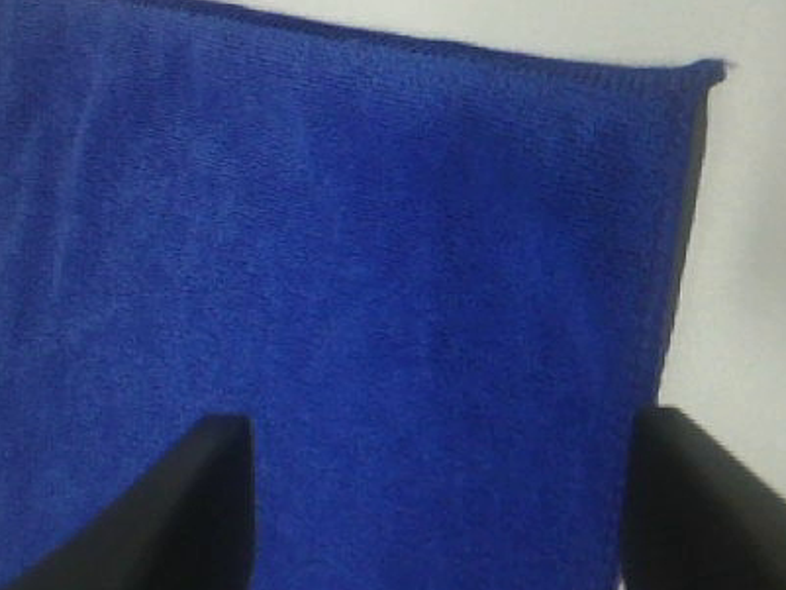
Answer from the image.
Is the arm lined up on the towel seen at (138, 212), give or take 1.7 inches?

No

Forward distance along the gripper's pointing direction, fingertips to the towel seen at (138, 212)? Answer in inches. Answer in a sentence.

In the pointing direction, the distance still to close between the jaws and the towel seen at (138, 212) is 6.9 inches.

